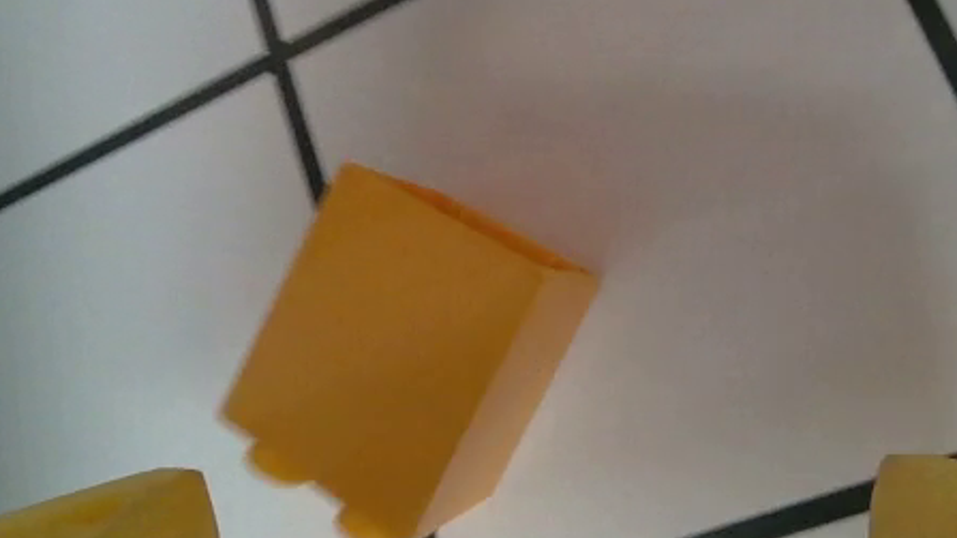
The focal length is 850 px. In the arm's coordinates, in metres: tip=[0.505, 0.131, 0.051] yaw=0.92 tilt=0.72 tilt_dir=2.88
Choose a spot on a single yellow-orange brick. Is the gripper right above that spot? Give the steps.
Single yellow-orange brick: at (409, 361)
Spot straight below the gripper: (611, 470)
Offset right in the image ~ -0.018 m
Offset up in the image ~ 0.017 m
Image right, in the arm's axes = (cos(yaw), sin(yaw)) = (cos(0.92), sin(0.92)) = (0.606, 0.796)
Image up, in the arm's axes = (-sin(yaw), cos(yaw)) = (-0.796, 0.606)
Move = offset right * image right + offset up * image up = -0.018 * (0.606, 0.796) + 0.017 * (-0.796, 0.606) = (-0.024, -0.004) m
Target = tip + move = (0.505, 0.131) + (-0.024, -0.004) = (0.481, 0.127) m
Distance to move = sqrt((-0.024)**2 + (-0.004)**2) = 0.024 m
Lined up (within 0.02 m)? 0.024 >= 0.02, so no
